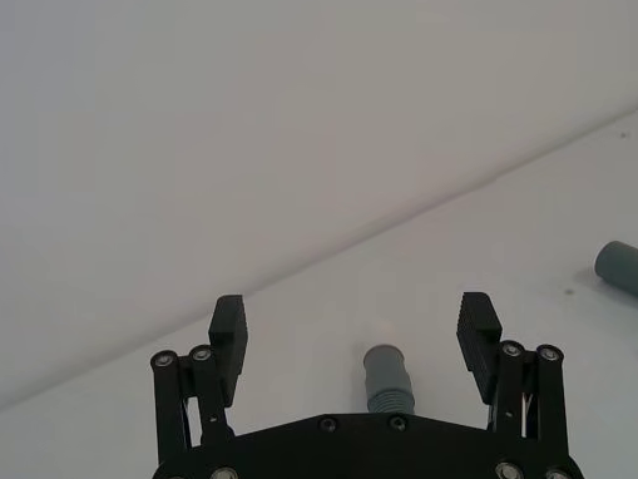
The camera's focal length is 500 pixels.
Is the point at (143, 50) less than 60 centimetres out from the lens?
yes
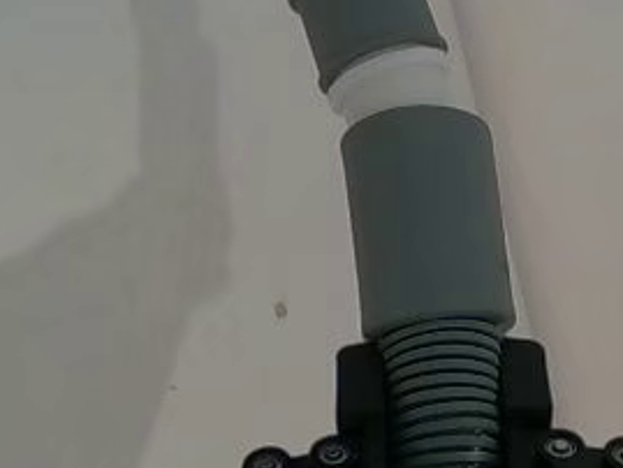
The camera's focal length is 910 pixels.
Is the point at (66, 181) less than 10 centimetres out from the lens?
no
